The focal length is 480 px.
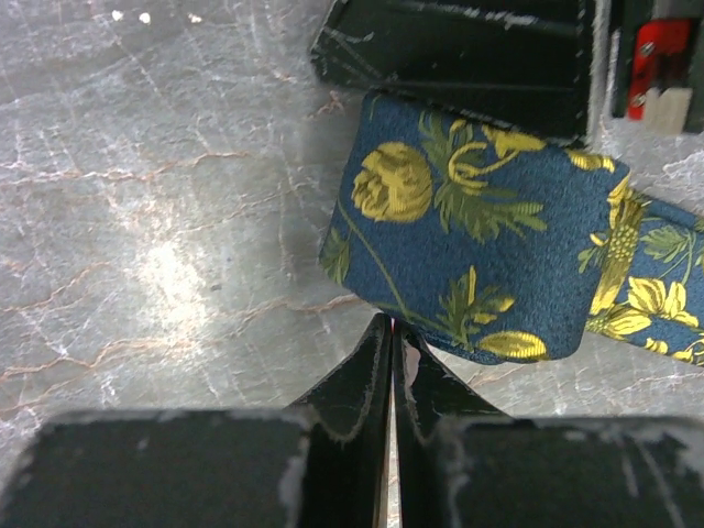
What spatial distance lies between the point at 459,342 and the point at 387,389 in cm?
3.0

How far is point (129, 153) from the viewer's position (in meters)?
0.149

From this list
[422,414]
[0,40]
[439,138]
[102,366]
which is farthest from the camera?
[102,366]

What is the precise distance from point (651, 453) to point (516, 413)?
16.8 cm

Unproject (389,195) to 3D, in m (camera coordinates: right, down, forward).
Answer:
(0.010, -0.017, 0.120)

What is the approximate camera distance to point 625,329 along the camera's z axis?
0.580ft

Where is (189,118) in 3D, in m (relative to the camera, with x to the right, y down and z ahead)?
(-0.049, -0.044, 0.150)

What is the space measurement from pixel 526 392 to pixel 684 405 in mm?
79

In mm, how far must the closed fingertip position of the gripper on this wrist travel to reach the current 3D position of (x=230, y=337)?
55

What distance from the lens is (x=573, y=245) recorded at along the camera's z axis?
0.102m

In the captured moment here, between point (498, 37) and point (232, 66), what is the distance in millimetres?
85

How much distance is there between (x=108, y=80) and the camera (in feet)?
0.476

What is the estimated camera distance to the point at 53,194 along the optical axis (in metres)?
0.149

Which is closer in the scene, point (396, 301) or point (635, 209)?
point (396, 301)

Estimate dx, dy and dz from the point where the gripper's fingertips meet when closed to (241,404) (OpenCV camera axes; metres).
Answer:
(-0.051, 0.030, 0.020)

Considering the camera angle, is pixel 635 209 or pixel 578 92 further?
pixel 635 209

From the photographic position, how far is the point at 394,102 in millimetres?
120

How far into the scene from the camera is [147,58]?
0.476 feet

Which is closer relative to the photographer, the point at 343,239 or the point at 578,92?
the point at 578,92

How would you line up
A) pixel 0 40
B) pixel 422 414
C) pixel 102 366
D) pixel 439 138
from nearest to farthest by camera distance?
pixel 422 414, pixel 439 138, pixel 0 40, pixel 102 366

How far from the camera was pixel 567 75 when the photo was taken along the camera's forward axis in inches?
3.66

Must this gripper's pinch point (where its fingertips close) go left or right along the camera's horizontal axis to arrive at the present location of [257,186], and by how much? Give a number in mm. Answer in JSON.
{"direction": "left", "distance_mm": 42}

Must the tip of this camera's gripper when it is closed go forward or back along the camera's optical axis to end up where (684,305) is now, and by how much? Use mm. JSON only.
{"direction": "forward", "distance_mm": 26}

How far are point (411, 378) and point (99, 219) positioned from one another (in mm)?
113

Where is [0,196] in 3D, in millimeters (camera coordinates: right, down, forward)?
(-102, -20, 148)

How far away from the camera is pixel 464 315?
11.1cm

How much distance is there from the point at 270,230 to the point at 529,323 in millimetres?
89
